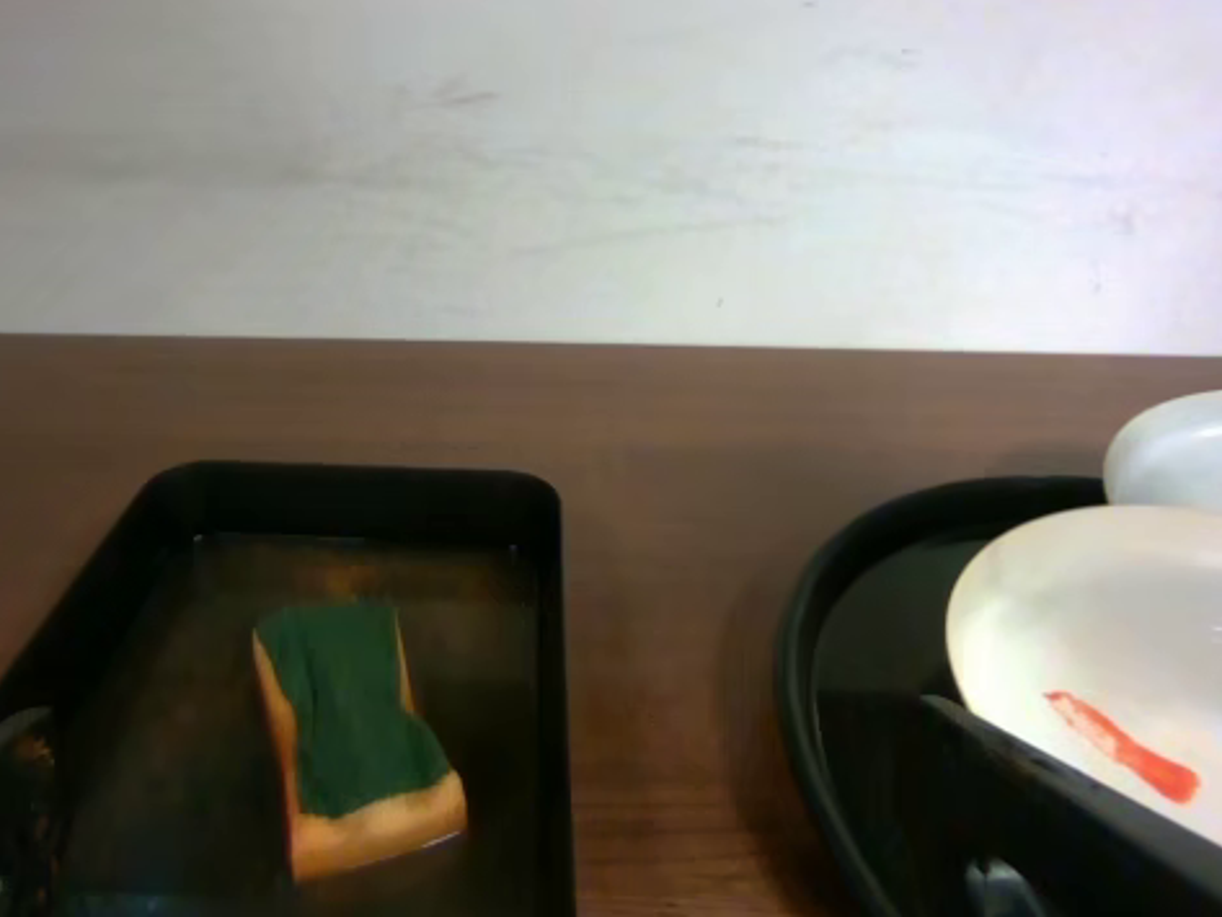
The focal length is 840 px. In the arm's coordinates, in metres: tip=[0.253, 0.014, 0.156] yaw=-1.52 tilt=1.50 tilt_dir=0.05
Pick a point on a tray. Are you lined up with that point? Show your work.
Tray: pixel (967, 827)
Where the gripper would land if it went straight down: below the picture
Gap right in the picture: about 0.047 m
Gap up in the picture: about -0.013 m, after correcting for the viewing angle (in raw pixels, the point is above the landing spot)
Picture right, in the arm's axes = (cos(yaw), sin(yaw)) = (cos(-1.52), sin(-1.52)) = (0.051, -0.999)
Picture up, in the arm's axes = (-sin(yaw), cos(yaw)) = (0.999, 0.051)
Move = gap right * picture right + gap up * picture up = 0.047 * (0.051, -0.999) + (-0.013) * (0.999, 0.051) = (-0.011, -0.048) m
Target = tip + move = (0.253, 0.014) + (-0.011, -0.048) = (0.242, -0.034) m
Length of the move = sqrt((-0.011)^2 + (-0.048)^2) = 0.049 m
Lined up (within 0.02 m)? 0.049 >= 0.02, so no
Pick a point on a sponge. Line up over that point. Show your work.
Sponge: pixel (370, 783)
Where the gripper would land if it went straight down: below the picture
Gap right in the picture: about -0.036 m
Gap up in the picture: about 0.109 m
Picture right, in the arm's axes = (cos(yaw), sin(yaw)) = (cos(-1.52), sin(-1.52)) = (0.051, -0.999)
Picture up, in the arm's axes = (-sin(yaw), cos(yaw)) = (0.999, 0.051)
Move = gap right * picture right + gap up * picture up = -0.036 * (0.051, -0.999) + 0.109 * (0.999, 0.051) = (0.107, 0.042) m
Target = tip + move = (0.253, 0.014) + (0.107, 0.042) = (0.360, 0.056) m
Length of the move = sqrt(0.107^2 + 0.042^2) = 0.115 m
Lined up already (within 0.02 m)? 0.115 >= 0.02, so no
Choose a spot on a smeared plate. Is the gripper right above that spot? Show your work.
Smeared plate: pixel (1127, 608)
Where the gripper would land if it went straight down: below the picture
Gap right in the picture: about 0.268 m
Gap up in the picture: about 0.205 m
Picture right, in the arm's axes = (cos(yaw), sin(yaw)) = (cos(-1.52), sin(-1.52)) = (0.051, -0.999)
Picture up, in the arm's axes = (-sin(yaw), cos(yaw)) = (0.999, 0.051)
Move = gap right * picture right + gap up * picture up = 0.268 * (0.051, -0.999) + 0.205 * (0.999, 0.051) = (0.218, -0.257) m
Target = tip + move = (0.253, 0.014) + (0.218, -0.257) = (0.471, -0.243) m
Length of the move = sqrt(0.218^2 + (-0.257)^2) = 0.337 m
Lined up (within 0.02 m)? 0.337 >= 0.02, so no
